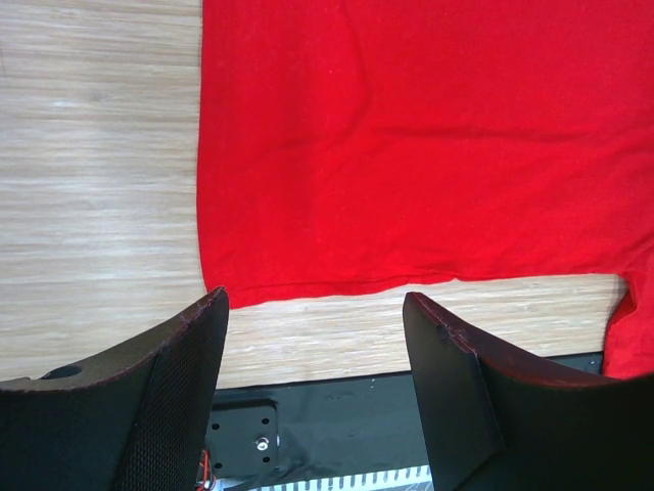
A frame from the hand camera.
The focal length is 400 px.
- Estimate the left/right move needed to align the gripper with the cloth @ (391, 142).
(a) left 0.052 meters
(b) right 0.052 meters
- (b) right 0.052 meters
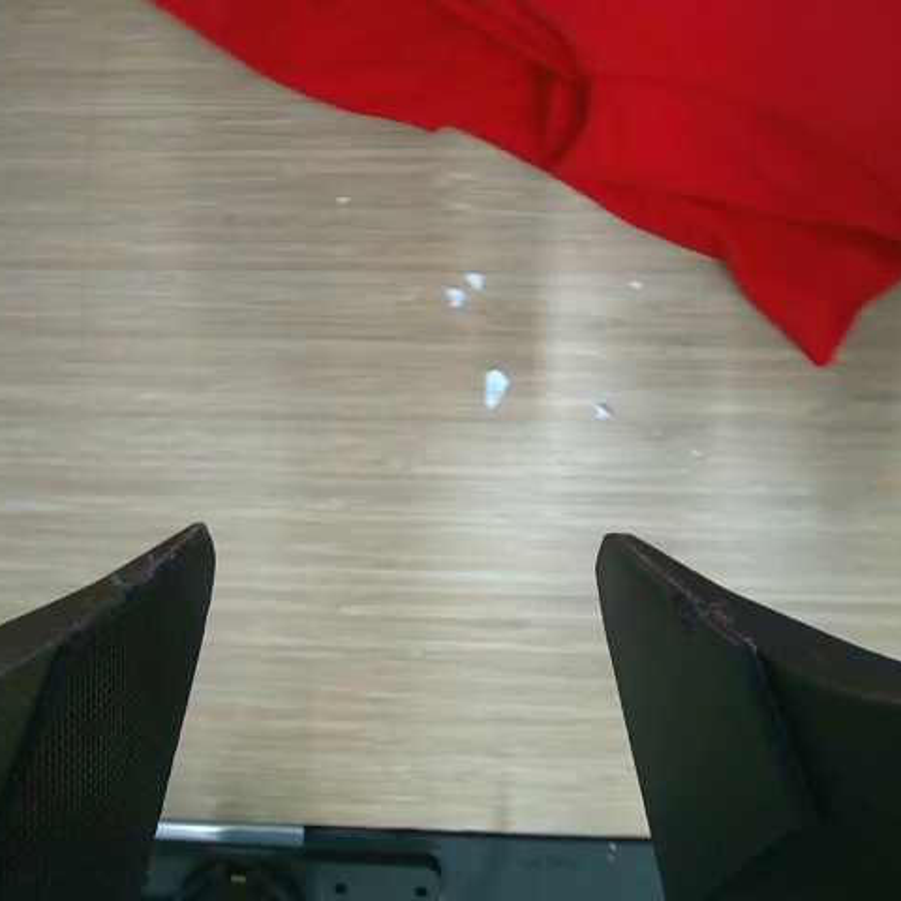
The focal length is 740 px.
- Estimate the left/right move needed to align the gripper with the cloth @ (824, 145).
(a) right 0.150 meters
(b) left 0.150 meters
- (a) right 0.150 meters
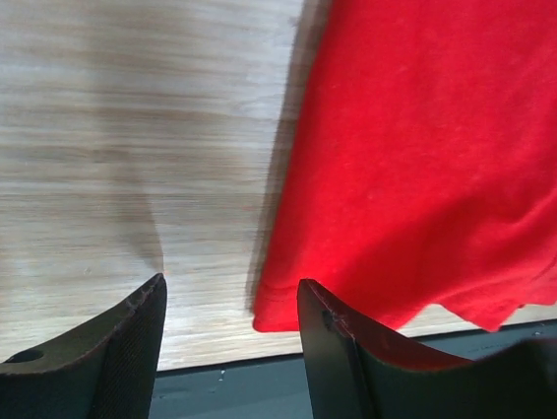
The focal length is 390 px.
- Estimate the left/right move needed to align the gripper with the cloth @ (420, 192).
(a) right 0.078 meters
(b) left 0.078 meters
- (a) right 0.078 meters
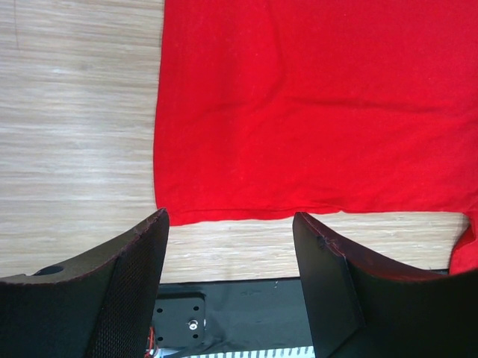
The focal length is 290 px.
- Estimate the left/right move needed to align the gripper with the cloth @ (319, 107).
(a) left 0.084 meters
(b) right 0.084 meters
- (b) right 0.084 meters
